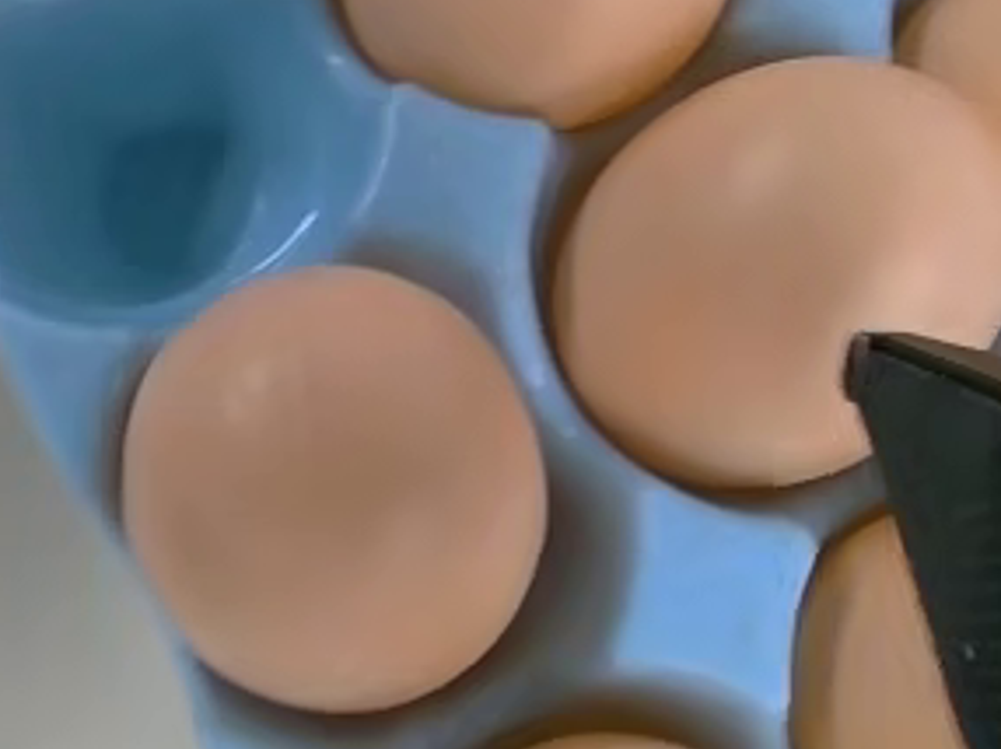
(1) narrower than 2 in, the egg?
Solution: Yes.
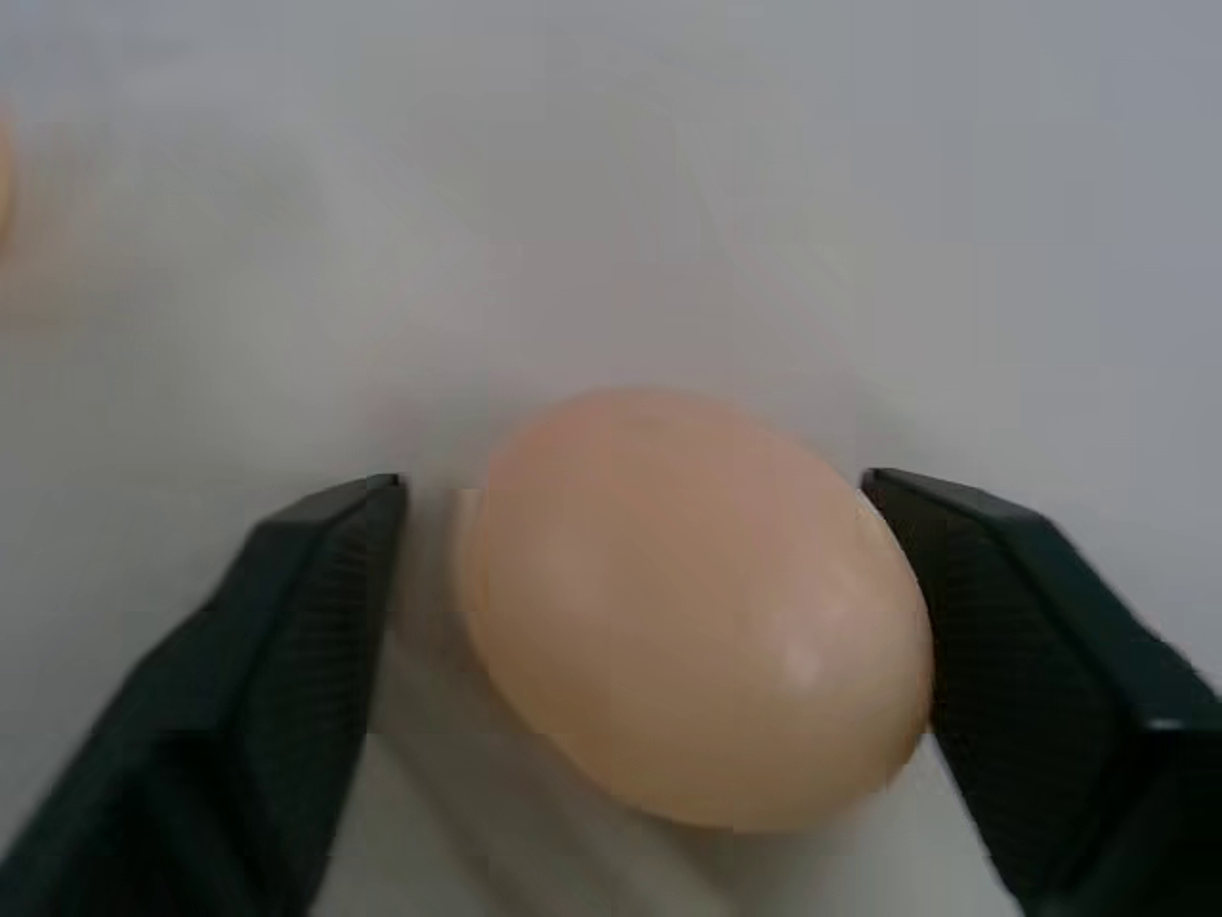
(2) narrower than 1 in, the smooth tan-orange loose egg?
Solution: No.
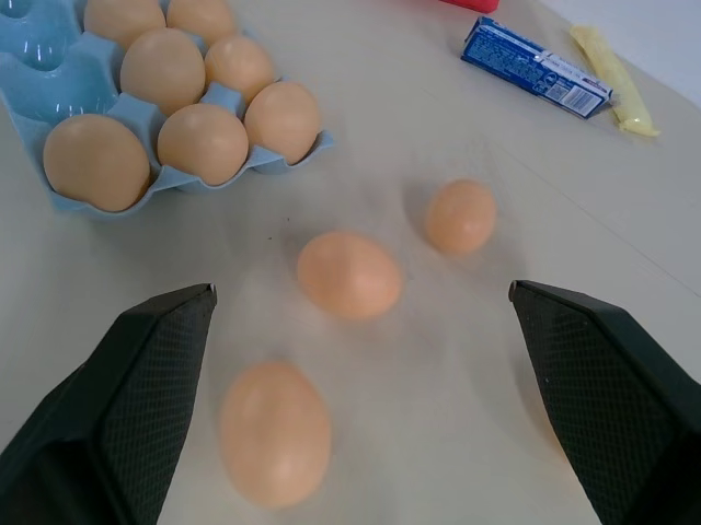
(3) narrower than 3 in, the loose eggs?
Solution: Yes.
